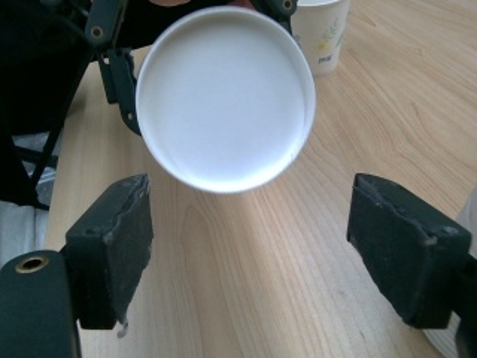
- Is the paper cup at [225, 93]'s width under 13 cm?
= Yes
- If I'm looking through this camera, how far away is the paper cup at [225, 93] in cm? Roughly is fine. Number only.
= 10
